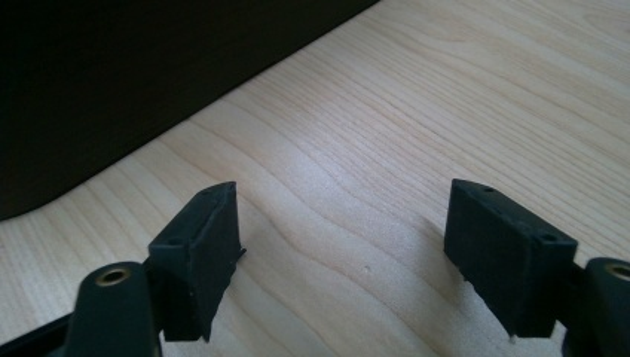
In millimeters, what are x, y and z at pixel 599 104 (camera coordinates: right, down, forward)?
(120, -31, 135)

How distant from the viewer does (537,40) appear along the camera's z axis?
15.6 centimetres

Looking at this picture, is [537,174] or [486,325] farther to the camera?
[537,174]

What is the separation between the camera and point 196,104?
12.9 cm

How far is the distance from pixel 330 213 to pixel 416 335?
45 mm

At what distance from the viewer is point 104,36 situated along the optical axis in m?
0.090

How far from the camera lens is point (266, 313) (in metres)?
0.095

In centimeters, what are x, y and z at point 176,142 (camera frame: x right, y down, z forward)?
(-5.4, -1.4, 12.7)

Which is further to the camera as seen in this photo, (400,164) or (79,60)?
(400,164)

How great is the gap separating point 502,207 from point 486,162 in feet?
0.183

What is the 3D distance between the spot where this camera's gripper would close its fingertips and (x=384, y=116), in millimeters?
42

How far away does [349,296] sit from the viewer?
0.320ft

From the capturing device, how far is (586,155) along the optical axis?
122 mm

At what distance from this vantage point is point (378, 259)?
10.3 centimetres

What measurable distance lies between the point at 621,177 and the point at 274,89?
0.451ft

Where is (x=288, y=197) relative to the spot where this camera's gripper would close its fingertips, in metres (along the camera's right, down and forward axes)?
(-0.018, 0.000, 0.002)

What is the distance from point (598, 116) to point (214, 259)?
0.157 meters

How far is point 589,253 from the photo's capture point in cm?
10.4

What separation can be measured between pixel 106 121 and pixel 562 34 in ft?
0.671

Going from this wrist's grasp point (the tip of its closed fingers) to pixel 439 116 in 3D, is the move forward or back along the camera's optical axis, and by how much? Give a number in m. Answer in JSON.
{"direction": "forward", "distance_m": 0.020}

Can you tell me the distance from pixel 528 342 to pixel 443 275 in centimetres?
2.6

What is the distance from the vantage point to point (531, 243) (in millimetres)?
60

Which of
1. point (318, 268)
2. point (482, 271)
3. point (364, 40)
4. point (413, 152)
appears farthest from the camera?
point (364, 40)

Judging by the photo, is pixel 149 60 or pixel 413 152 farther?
pixel 413 152

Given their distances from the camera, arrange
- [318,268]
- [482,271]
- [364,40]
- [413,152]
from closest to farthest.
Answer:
[482,271] → [318,268] → [413,152] → [364,40]

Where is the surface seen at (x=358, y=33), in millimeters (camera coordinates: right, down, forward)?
(22, -71, 159)

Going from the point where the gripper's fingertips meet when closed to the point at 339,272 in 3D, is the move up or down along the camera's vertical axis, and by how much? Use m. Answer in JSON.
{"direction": "down", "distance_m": 0.023}
